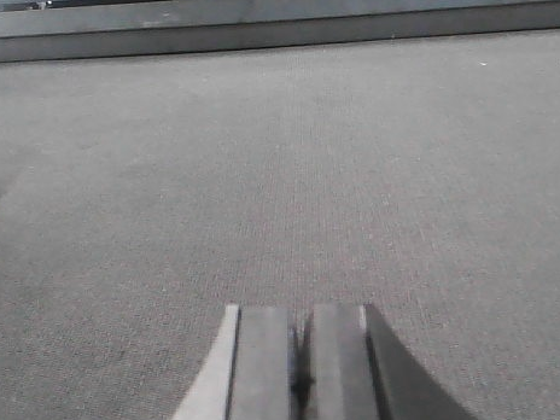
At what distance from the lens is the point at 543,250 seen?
1.265 feet

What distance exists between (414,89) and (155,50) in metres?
0.475

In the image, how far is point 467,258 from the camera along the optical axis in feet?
1.263

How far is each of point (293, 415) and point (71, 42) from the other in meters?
0.999

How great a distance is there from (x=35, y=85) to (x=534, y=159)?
0.687 metres

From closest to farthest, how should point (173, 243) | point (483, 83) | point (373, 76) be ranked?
point (173, 243) < point (483, 83) < point (373, 76)

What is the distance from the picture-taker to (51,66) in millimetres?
967

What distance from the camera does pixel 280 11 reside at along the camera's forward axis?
2.987ft

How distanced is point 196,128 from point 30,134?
0.190 meters

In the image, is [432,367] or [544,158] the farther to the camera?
[544,158]

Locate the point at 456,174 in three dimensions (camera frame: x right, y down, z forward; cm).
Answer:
(14.7, -3.0, 49.4)

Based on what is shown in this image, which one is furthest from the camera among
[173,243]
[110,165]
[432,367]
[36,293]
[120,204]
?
[110,165]

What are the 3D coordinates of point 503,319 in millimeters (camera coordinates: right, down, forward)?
(123, 60, 331)

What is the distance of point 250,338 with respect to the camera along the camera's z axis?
100mm

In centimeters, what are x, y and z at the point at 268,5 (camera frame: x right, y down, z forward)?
(-1.8, -31.6, 90.9)

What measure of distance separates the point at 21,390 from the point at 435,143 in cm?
39.8

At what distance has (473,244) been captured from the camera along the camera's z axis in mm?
400

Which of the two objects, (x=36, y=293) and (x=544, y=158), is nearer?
(x=36, y=293)

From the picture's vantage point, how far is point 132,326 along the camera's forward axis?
35.4 centimetres

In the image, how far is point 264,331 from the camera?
3.99 inches

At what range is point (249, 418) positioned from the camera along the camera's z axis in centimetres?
8.4

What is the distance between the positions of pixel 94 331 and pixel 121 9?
728 millimetres

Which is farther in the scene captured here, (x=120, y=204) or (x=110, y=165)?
(x=110, y=165)
